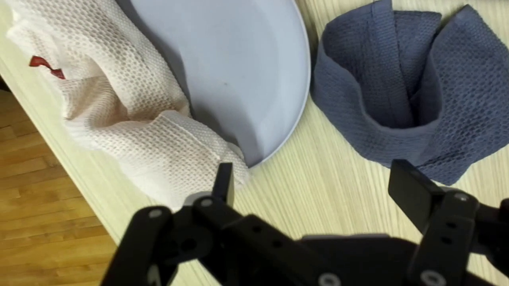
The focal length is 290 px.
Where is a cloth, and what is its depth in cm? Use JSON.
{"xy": [105, 60], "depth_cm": 29.1}
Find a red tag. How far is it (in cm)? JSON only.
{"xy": [37, 62], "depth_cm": 28.8}
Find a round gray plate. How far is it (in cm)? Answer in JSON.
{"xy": [230, 43], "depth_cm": 30.4}
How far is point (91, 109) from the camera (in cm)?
30.0
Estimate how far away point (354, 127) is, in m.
0.263
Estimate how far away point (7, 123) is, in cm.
129.9
